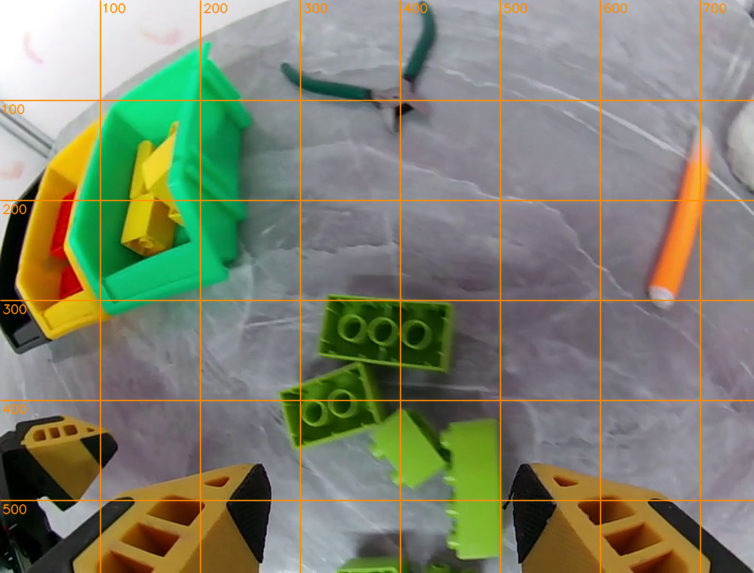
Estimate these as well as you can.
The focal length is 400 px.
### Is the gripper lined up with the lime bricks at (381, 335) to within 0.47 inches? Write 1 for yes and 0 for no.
0

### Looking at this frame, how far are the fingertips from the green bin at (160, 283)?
8.0 inches

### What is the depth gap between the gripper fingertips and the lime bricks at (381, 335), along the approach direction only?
4.1 inches

